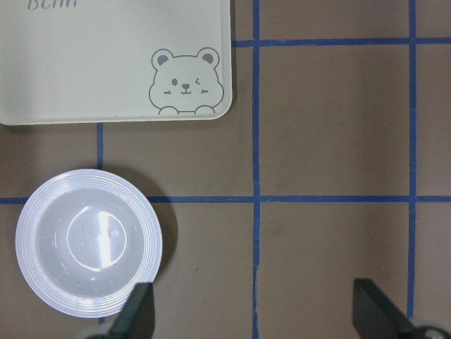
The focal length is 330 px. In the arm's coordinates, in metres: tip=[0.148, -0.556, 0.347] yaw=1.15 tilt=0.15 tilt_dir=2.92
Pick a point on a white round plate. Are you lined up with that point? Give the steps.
White round plate: at (89, 243)
Going straight down, the gripper lands at: (243, 215)
Error right in the image ≈ -0.240 m
Error up in the image ≈ -0.038 m
Image right, in the arm's axes = (cos(yaw), sin(yaw)) = (cos(1.15), sin(1.15)) = (0.408, 0.913)
Image up, in the arm's axes = (-sin(yaw), cos(yaw)) = (-0.913, 0.408)
Move = error right × image right + error up × image up = -0.240 × (0.408, 0.913) + (-0.038) × (-0.913, 0.408) = (-0.063, -0.235) m
Target = tip + move = (0.148, -0.556) + (-0.063, -0.235) = (0.085, -0.791) m
Length of the move = √((-0.063)² + (-0.235)²) = 0.243 m
Lined up (within 0.02 m)? 0.243 ≥ 0.02, so no
